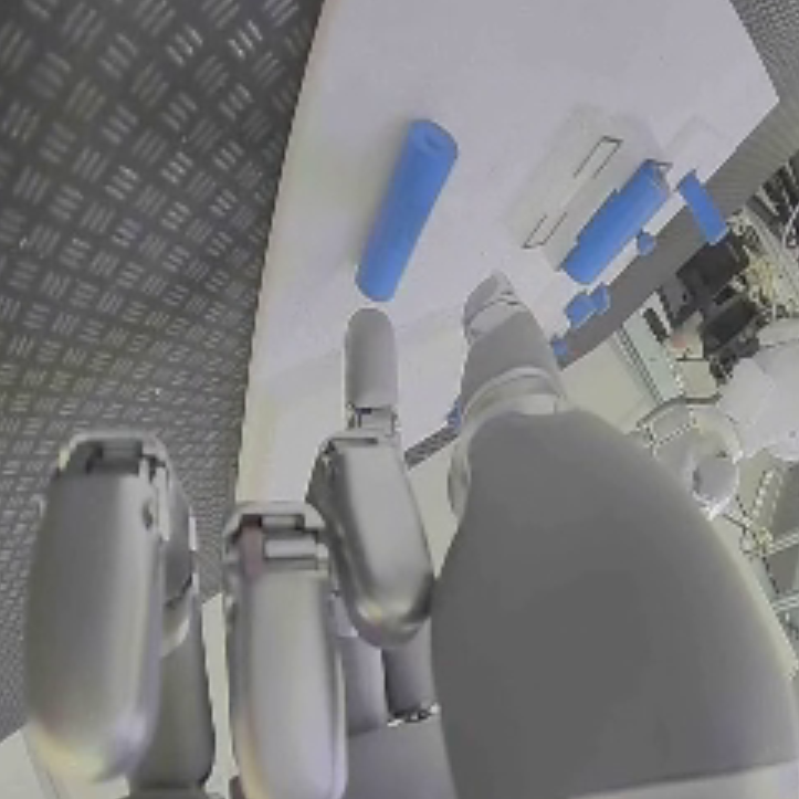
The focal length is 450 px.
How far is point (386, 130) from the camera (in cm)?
10.5
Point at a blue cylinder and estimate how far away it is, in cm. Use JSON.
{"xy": [426, 157], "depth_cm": 10.4}
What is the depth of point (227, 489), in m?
0.231
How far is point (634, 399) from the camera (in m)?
1.283
